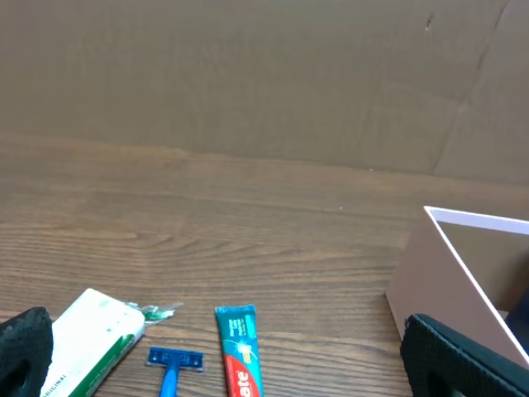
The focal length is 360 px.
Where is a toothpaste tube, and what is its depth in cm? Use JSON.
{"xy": [235, 318], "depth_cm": 29.9}
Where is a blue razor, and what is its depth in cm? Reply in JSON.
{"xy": [179, 360], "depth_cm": 26.0}
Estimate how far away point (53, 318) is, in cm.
29.0
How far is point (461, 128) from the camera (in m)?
0.591
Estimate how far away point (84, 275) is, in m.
0.336
